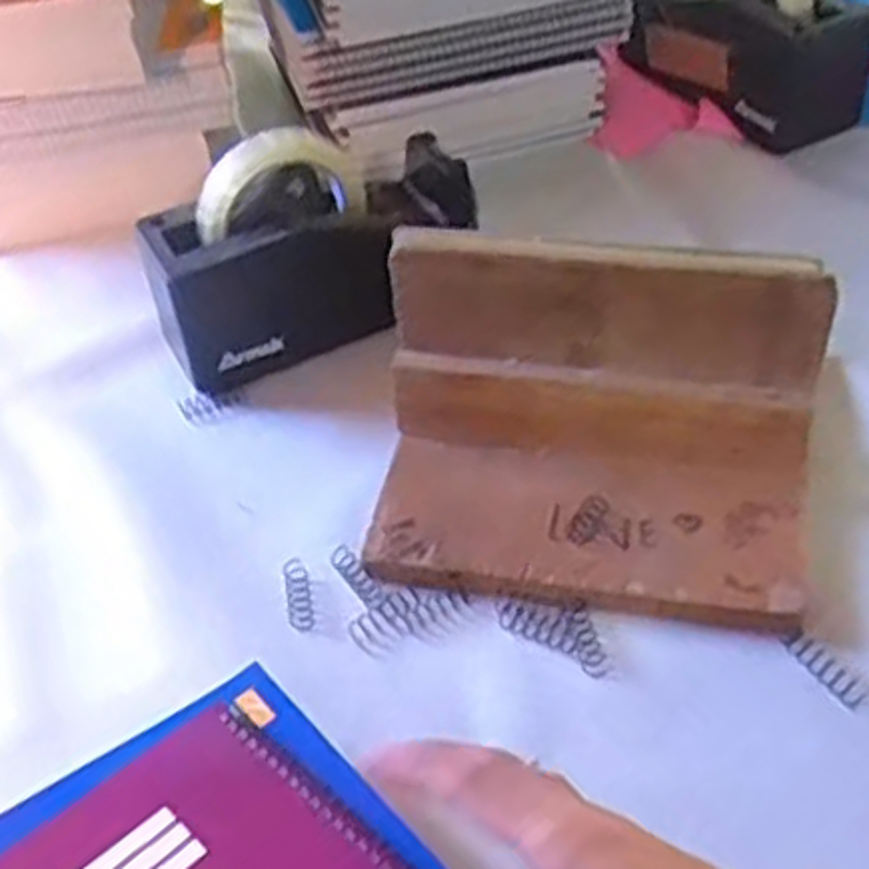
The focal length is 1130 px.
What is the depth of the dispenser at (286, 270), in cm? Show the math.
Endpoints: (157, 313), (477, 214)
Actual size ≈ 20.1 cm
Size in pixels = √((477 − 157)² + (313 − 214)²) = 335 px
Distance = focal length × actual size / size in pixels = 1130 × 20.1 / 335 = 67.8 cm
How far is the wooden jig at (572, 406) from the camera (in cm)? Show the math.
Endpoints: (393, 400), (810, 438)
Actual size ≈ 19.8 cm
Size in pixels = √((810 − 393)² + (438 − 400)²) = 419 px
Distance = focal length × actual size / size in pixels = 1130 × 19.8 / 419 = 53.4 cm
